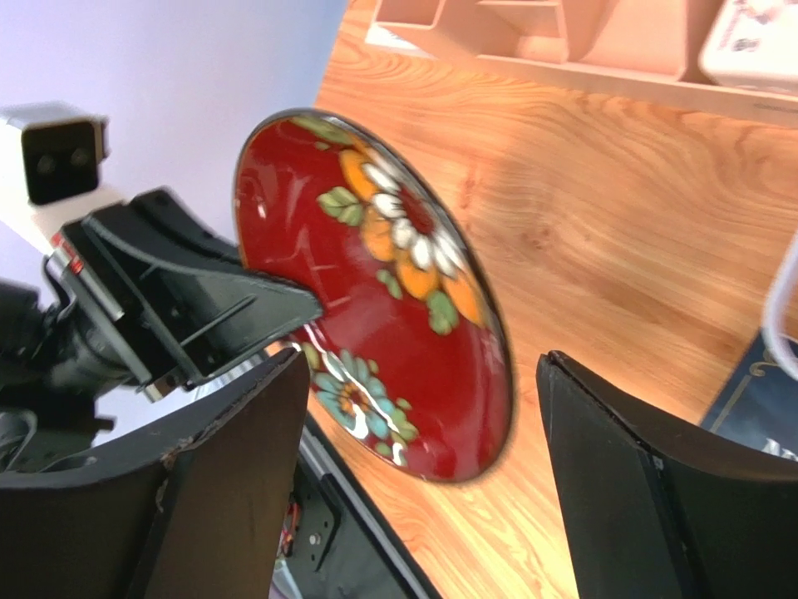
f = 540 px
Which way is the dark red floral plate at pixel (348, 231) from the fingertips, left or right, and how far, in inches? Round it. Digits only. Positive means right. -1
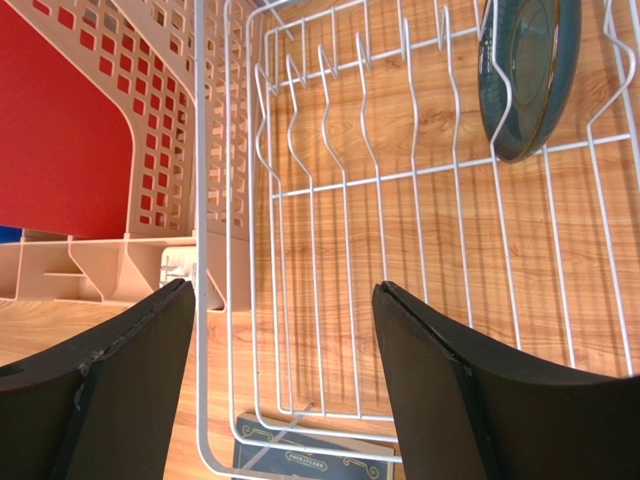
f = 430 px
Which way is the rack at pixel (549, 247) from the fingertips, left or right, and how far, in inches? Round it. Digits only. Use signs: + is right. 8
